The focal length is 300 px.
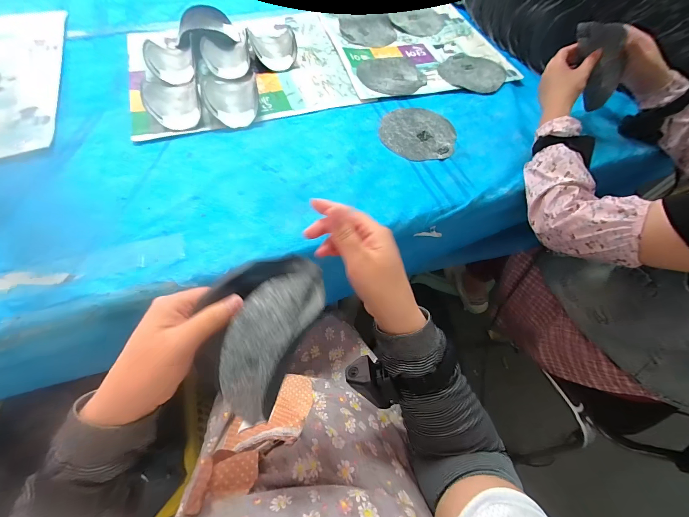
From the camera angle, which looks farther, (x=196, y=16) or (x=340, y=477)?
(x=196, y=16)

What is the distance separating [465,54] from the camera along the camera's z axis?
716 millimetres

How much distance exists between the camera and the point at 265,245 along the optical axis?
434 mm

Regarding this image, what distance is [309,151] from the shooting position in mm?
530

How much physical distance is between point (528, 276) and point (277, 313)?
2.014 ft

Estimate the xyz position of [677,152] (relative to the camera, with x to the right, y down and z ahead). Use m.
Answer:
(0.617, -0.196, 0.554)

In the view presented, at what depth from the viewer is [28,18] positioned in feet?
2.351

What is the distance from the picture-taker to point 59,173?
1.630 ft

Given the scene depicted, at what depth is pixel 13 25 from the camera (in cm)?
70.2

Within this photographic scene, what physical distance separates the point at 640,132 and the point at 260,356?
799mm

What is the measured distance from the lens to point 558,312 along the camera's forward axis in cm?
60.0

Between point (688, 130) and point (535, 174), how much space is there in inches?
12.14

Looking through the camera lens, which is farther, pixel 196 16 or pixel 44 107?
pixel 196 16

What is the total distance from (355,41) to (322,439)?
32.67 inches

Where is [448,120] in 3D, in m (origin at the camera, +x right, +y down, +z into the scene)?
(0.209, -0.276, 0.598)

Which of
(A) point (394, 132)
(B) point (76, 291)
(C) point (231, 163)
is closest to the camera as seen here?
(B) point (76, 291)

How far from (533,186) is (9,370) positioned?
0.803m

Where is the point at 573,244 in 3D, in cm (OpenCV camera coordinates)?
(34.3, -2.2, 44.9)

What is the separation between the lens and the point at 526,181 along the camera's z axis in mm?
512

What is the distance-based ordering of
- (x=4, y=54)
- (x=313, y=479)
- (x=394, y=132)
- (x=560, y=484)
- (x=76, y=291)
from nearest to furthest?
(x=313, y=479) < (x=76, y=291) < (x=394, y=132) < (x=4, y=54) < (x=560, y=484)

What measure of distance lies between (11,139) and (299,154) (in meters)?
0.496

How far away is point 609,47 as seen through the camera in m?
0.504

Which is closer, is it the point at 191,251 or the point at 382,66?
the point at 191,251
